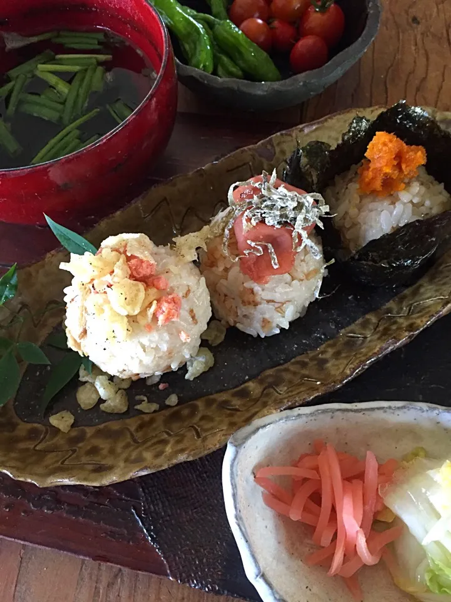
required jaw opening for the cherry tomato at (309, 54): 21 millimeters.
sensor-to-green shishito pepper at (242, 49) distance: 378 millimeters.
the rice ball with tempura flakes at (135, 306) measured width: 62 millimeters.
